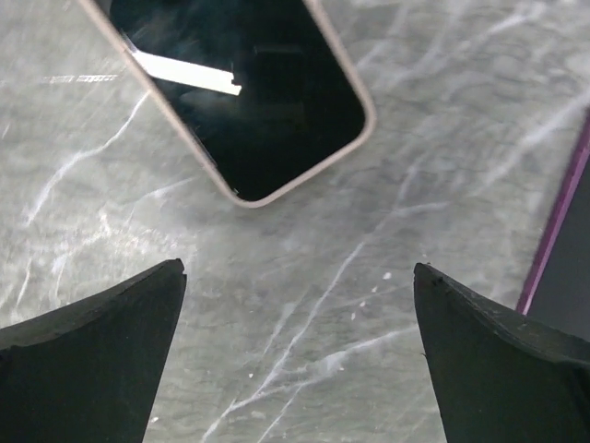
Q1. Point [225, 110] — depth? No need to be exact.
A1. It's about 17 centimeters away.

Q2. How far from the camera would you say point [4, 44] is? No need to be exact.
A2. Point [4, 44] sits about 16 centimeters away.

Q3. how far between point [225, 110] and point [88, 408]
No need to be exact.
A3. I'd say 12 centimeters.

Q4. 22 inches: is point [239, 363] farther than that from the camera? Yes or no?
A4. No.

